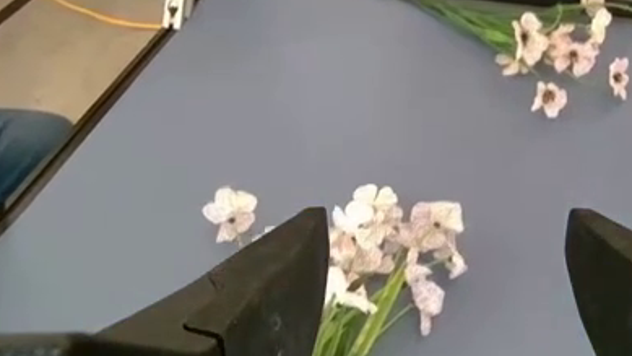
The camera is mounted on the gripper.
Operator: The surface at <20, 20> or the surface at <377, 345>, farther from camera?
Robot: The surface at <20, 20>
Operator: Report the depth value at the surface at <353, 17>.
Robot: 50.3 centimetres
Operator: Estimate the camera's range to the surface at <20, 130>.
Robot: 89.8 centimetres
